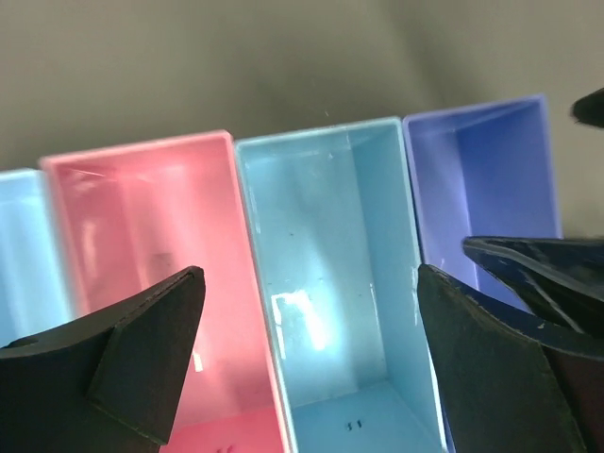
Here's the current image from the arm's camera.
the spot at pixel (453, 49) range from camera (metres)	0.24
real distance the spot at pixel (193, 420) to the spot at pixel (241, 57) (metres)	0.23
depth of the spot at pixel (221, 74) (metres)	0.22
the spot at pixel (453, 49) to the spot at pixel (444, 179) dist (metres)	0.09
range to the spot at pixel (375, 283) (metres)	0.24
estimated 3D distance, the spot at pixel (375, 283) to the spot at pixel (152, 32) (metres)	0.20
